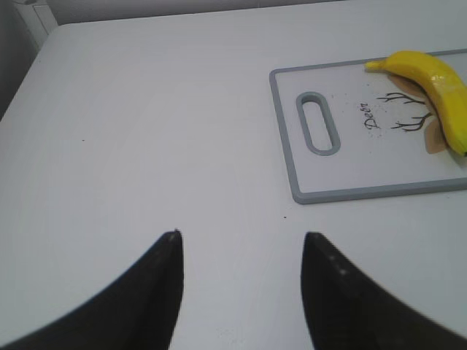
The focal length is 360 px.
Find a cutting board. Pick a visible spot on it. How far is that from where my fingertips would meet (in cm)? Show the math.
Where the fingertips would meet: at (242, 260), depth ≈ 12.0 cm
Cutting board: at (352, 127), depth ≈ 44.4 cm
Forward = object depth - fingertip depth = 44.4 - 12.0 = 32.4 cm
Right of the fingertips ≈ 14.3 cm
Down from the fingertips ≈ -7.7 cm
Straight-line distance = sqrt(forward^2 + right^2 + down^2) = sqrt(32.4^2 + 14.3^2 + (-7.7)^2) = 36.2 cm
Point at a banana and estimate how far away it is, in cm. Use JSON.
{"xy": [446, 90], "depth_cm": 42.8}
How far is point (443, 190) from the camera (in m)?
0.384
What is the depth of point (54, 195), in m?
0.427
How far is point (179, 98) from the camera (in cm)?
51.6
